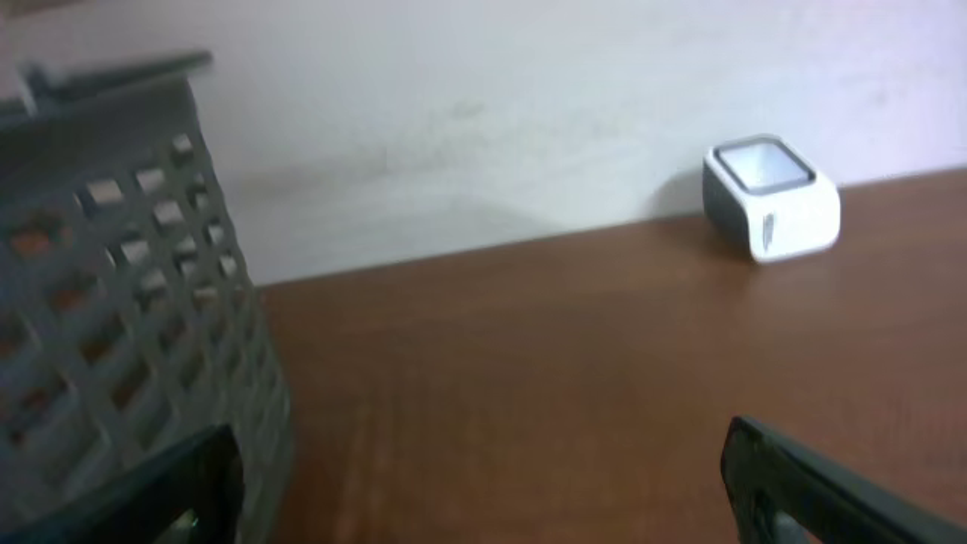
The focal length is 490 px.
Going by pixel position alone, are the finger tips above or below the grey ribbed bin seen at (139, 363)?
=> The finger tips appear below the grey ribbed bin seen at (139, 363) in the camera image.
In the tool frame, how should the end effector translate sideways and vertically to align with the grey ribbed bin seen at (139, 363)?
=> You'd move 14.8 cm left and 5.5 cm down.
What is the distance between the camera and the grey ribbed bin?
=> Approximately 20.9 cm.
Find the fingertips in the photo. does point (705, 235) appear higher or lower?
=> In the photo, point (705, 235) appears higher than the fingertips.
